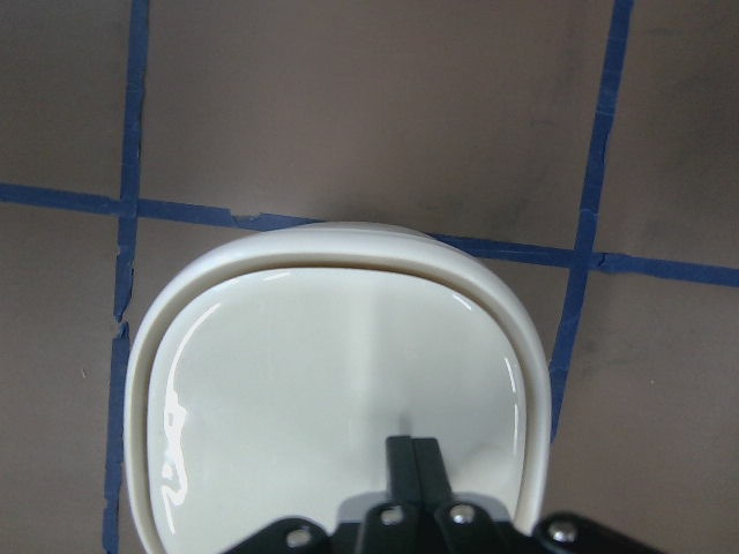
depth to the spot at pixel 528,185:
282 mm
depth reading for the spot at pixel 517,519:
172 mm
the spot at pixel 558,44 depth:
270 mm
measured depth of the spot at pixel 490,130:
278 mm
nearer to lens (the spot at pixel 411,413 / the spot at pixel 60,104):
The spot at pixel 411,413
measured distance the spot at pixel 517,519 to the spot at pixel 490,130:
187 mm
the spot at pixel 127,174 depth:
283 mm
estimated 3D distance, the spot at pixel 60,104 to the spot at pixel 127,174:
49 mm
